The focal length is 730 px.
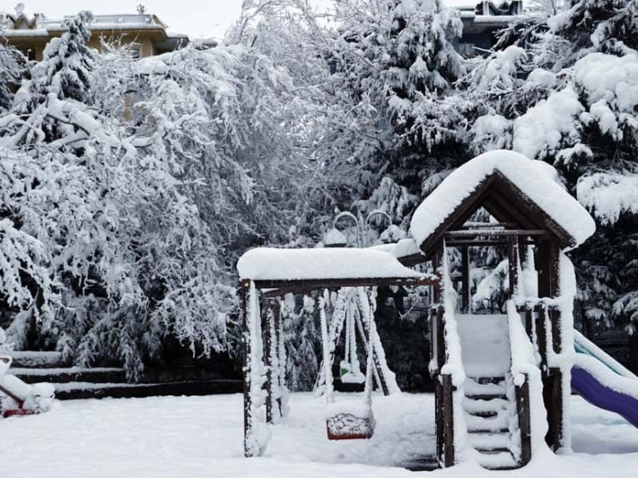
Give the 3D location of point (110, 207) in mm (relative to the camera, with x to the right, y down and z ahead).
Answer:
(-4234, -641, 14788)

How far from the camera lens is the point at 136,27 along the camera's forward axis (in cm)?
3011

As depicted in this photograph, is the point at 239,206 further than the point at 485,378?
Yes

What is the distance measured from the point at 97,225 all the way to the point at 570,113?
9.94m

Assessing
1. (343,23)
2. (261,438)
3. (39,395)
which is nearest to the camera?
(261,438)

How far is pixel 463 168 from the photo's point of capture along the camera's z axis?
9041 mm

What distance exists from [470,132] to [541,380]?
351 inches

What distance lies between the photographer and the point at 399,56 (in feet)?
58.6

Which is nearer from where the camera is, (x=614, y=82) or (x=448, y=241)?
(x=448, y=241)

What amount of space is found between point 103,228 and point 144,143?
200 cm

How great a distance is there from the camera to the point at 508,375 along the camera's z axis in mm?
9153

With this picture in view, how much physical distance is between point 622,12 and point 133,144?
35.1 feet

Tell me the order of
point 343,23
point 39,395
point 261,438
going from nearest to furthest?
point 261,438
point 39,395
point 343,23

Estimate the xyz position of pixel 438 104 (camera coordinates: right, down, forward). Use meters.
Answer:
(2.79, -3.15, 16.88)

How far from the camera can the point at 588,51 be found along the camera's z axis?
1574 centimetres

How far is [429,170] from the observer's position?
57.7 feet

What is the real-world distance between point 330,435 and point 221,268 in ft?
26.3

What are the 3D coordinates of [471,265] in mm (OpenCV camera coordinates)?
(3639, 618, 17310)

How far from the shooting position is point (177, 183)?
15301mm

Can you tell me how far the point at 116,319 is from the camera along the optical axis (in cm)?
1643

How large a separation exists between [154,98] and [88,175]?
2805 mm

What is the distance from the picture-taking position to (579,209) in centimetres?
902

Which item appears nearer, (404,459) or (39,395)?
(404,459)
